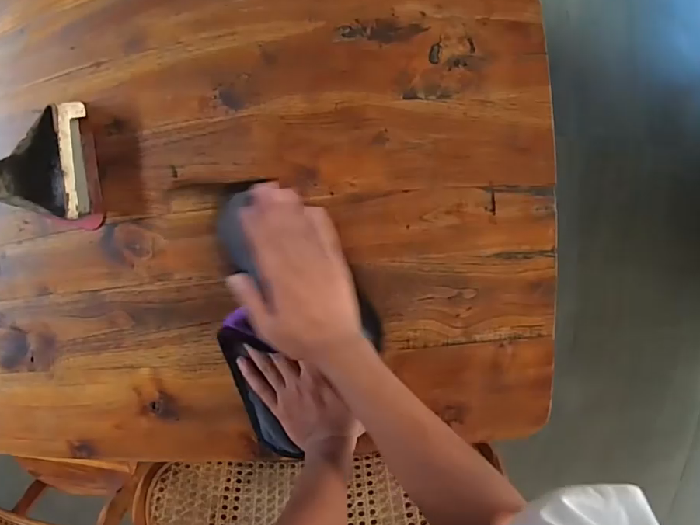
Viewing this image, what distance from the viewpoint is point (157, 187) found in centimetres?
48.2

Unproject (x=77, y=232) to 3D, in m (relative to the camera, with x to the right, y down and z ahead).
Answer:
(-0.315, -0.042, 0.489)

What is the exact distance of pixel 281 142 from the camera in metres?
0.476

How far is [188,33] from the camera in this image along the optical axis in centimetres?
44.8

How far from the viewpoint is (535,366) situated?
0.525 m

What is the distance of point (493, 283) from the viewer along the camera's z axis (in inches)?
20.00

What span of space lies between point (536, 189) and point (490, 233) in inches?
2.80

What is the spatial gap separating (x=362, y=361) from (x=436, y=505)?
0.151m

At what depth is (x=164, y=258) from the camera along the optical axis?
49.7 cm

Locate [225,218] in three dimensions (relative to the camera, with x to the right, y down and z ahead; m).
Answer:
(-0.128, -0.047, 0.480)

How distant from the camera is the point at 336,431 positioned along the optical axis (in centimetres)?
49.5

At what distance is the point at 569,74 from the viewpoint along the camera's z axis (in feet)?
3.614

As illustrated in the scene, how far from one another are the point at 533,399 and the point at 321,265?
0.307 meters

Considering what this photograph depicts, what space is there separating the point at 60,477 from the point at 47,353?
56.9cm

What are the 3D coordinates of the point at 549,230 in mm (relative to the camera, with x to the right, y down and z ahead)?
(219, -40, 493)

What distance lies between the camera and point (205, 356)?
1.693ft

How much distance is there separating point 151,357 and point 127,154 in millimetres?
234

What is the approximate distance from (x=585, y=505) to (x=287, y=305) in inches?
12.73
